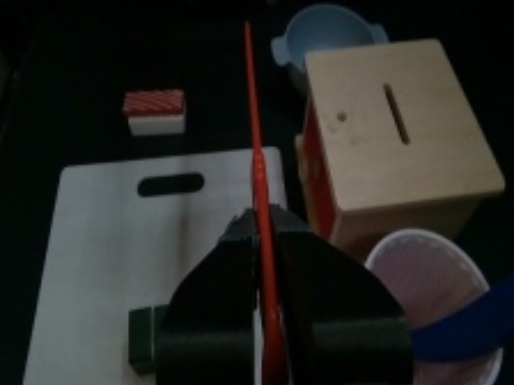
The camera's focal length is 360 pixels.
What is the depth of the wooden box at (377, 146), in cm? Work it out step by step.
Real size ≈ 17.7 cm
Endpoints: (300, 165), (475, 122)
Apparent size = √((475 − 300)² + (165 − 122)²) = 180 px
Depth = focal length × real size ÷ apparent size = 360 × 17.7 ÷ 180 = 35.4 cm
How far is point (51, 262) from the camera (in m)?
0.388
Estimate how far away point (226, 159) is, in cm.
45.0
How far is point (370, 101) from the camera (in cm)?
34.2
